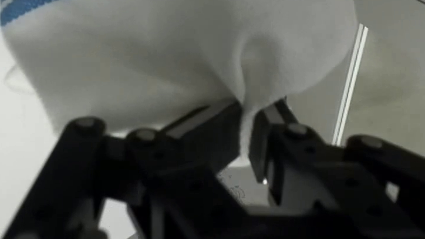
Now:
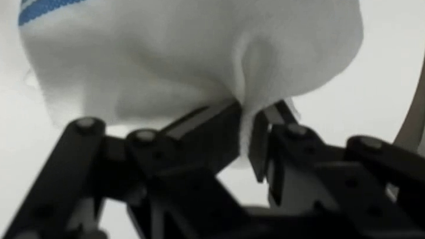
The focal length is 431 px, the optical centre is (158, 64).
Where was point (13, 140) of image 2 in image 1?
out of view
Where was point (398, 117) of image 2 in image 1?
hidden
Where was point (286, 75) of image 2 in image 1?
moved
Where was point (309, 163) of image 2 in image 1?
on the gripper
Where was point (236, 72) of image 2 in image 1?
moved
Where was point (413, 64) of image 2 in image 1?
hidden
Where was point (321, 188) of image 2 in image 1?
on the gripper
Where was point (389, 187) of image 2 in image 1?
on the gripper
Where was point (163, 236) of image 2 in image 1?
on the gripper
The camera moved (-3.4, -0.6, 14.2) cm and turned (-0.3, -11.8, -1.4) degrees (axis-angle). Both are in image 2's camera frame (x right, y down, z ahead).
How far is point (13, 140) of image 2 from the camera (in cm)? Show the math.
In image 1: out of view, so can't triangulate
Depth ≈ 54.5 cm
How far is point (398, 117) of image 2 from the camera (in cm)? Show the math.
In image 1: hidden, so can't triangulate
Depth ≈ 58.3 cm
